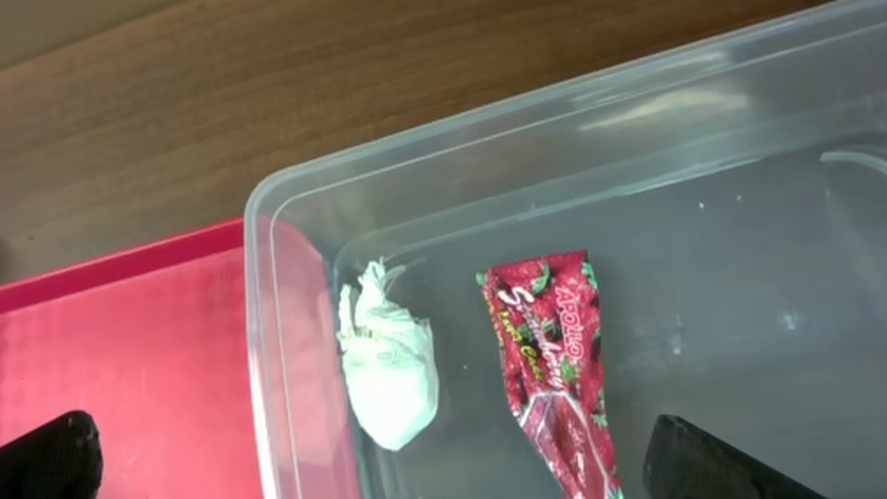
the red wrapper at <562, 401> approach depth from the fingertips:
0.134 m
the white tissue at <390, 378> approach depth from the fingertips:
0.140 m
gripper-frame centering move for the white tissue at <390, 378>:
Right 0.008 m, then down 0.100 m
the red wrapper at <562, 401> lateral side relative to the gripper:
Right
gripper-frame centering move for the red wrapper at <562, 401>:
Right 0.087 m, then down 0.108 m
